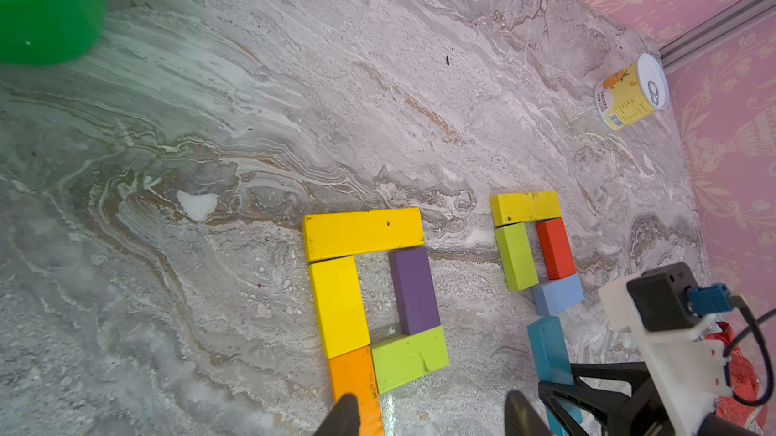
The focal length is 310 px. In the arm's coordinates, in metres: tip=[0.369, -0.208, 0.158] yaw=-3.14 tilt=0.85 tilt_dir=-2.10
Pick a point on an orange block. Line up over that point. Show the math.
Orange block: at (352, 372)
Where the gripper would land: (334, 355)
Gap right in the image ≈ 0.013 m
Gap up in the image ≈ -0.011 m
Image right, in the arm's axes = (cos(yaw), sin(yaw)) = (cos(-3.14), sin(-3.14)) = (-1.000, -0.002)
Image up, in the arm's axes = (-sin(yaw), cos(yaw)) = (0.002, -1.000)
Move = gap right × image right + gap up × image up = 0.013 × (-1.000, -0.002) + (-0.011) × (0.002, -1.000) = (-0.013, 0.011) m
Goal = tip + move = (0.369, -0.208) + (-0.013, 0.011) = (0.356, -0.197) m
Length of the move = √((-0.013)² + 0.011²) = 0.017 m
Lined up already (within 0.02 m)? 0.017 < 0.02, so yes
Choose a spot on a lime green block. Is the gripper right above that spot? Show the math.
Lime green block: at (407, 357)
Where the gripper would land: (334, 355)
Gap right in the image ≈ 0.053 m
Gap up in the image ≈ -0.004 m
Image right, in the arm's axes = (cos(yaw), sin(yaw)) = (cos(-3.14), sin(-3.14)) = (-1.000, -0.002)
Image up, in the arm's axes = (-sin(yaw), cos(yaw)) = (0.002, -1.000)
Move = gap right × image right + gap up × image up = 0.053 × (-1.000, -0.002) + (-0.004) × (0.002, -1.000) = (-0.053, 0.004) m
Goal = tip + move = (0.369, -0.208) + (-0.053, 0.004) = (0.316, -0.204) m
Length of the move = √((-0.053)² + 0.004²) = 0.053 m
Lined up (within 0.02 m)? 0.053 ≥ 0.02, so no
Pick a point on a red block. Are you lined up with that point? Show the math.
Red block: at (553, 232)
Where the gripper would land: (334, 355)
Gap right in the image ≈ 0.223 m
Gap up in the image ≈ 0.105 m
Image right, in the arm's axes = (cos(yaw), sin(yaw)) = (cos(-3.14), sin(-3.14)) = (-1.000, -0.002)
Image up, in the arm's axes = (-sin(yaw), cos(yaw)) = (0.002, -1.000)
Move = gap right × image right + gap up × image up = 0.223 × (-1.000, -0.002) + 0.105 × (0.002, -1.000) = (-0.223, -0.105) m
Goal = tip + move = (0.369, -0.208) + (-0.223, -0.105) = (0.146, -0.313) m
Length of the move = √((-0.223)² + (-0.105)²) = 0.246 m
Lined up (within 0.02 m)? 0.246 ≥ 0.02, so no
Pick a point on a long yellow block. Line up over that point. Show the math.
Long yellow block: at (343, 233)
Where the gripper would land: (334, 355)
Gap right in the image ≈ 0.000 m
Gap up in the image ≈ 0.077 m
Image right, in the arm's axes = (cos(yaw), sin(yaw)) = (cos(-3.14), sin(-3.14)) = (-1.000, -0.002)
Image up, in the arm's axes = (-sin(yaw), cos(yaw)) = (0.002, -1.000)
Move = gap right × image right + gap up × image up = 0.000 × (-1.000, -0.002) + 0.077 × (0.002, -1.000) = (0.000, -0.077) m
Goal = tip + move = (0.369, -0.208) + (0.000, -0.077) = (0.369, -0.285) m
Length of the move = √(0.000² + (-0.077)²) = 0.077 m
Lined up already (within 0.02 m)? 0.077 ≥ 0.02, so no
